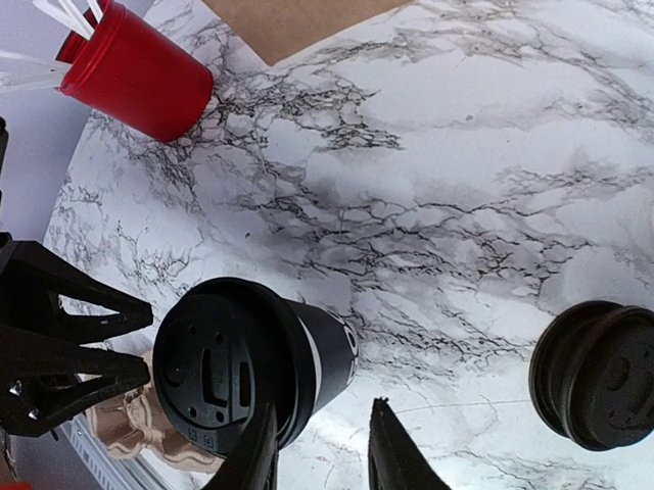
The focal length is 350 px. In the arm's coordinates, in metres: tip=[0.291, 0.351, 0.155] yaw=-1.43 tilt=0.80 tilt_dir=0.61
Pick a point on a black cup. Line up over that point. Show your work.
Black cup: at (232, 331)
Going straight down, the gripper lands at: (411, 365)
Gap right in the picture ~ -0.047 m
Gap up in the picture ~ 0.027 m
Picture right, in the arm's axes = (cos(yaw), sin(yaw)) = (cos(-1.43), sin(-1.43)) = (0.140, -0.990)
Picture up, in the arm's axes = (-sin(yaw), cos(yaw)) = (0.990, 0.140)
Move = gap right * picture right + gap up * picture up = -0.047 * (0.140, -0.990) + 0.027 * (0.990, 0.140) = (0.020, 0.050) m
New position = tip + move = (0.291, 0.351) + (0.020, 0.050) = (0.311, 0.401) m
Distance to move = sqrt(0.020**2 + 0.050**2) = 0.054 m
Lined up to begin with (within 0.02 m)? 0.054 >= 0.02, so no
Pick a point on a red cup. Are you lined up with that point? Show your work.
Red cup: at (130, 71)
Going straight down, the gripper lands at: (411, 365)
Gap right in the picture ~ -0.207 m
Gap up in the picture ~ 0.245 m
Picture right, in the arm's axes = (cos(yaw), sin(yaw)) = (cos(-1.43), sin(-1.43)) = (0.140, -0.990)
Picture up, in the arm's axes = (-sin(yaw), cos(yaw)) = (0.990, 0.140)
Move = gap right * picture right + gap up * picture up = -0.207 * (0.140, -0.990) + 0.245 * (0.990, 0.140) = (0.214, 0.239) m
New position = tip + move = (0.291, 0.351) + (0.214, 0.239) = (0.505, 0.590) m
Distance to move = sqrt(0.214**2 + 0.239**2) = 0.321 m
Lined up (within 0.02 m)? 0.321 >= 0.02, so no
